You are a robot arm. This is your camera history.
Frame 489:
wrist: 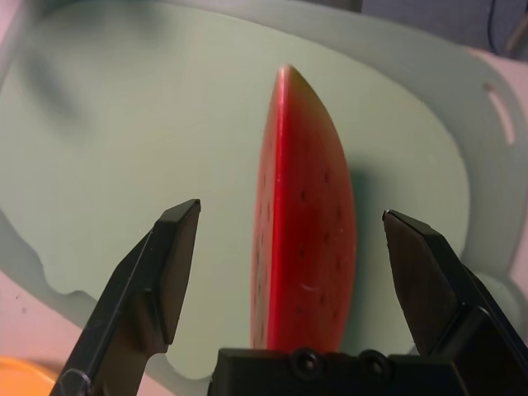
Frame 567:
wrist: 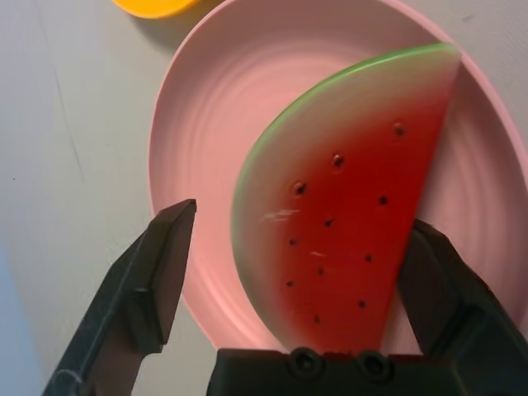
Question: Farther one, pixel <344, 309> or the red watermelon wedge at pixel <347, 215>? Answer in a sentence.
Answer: Pixel <344, 309> is the more distant one.

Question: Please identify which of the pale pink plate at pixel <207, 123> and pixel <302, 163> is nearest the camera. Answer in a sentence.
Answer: Pixel <302, 163> is closer.

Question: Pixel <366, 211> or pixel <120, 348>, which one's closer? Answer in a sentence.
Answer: Pretty sure it's pixel <120, 348>.

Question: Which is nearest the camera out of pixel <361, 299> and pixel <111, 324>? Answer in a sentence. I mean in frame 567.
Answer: That's pixel <111, 324>.

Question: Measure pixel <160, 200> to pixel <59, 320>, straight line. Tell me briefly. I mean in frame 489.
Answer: approx 115 millimeters

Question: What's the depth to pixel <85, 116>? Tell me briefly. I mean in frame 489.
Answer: About 220 millimeters.

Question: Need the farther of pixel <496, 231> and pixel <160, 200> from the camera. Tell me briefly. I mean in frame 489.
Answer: Pixel <160, 200>, by depth.

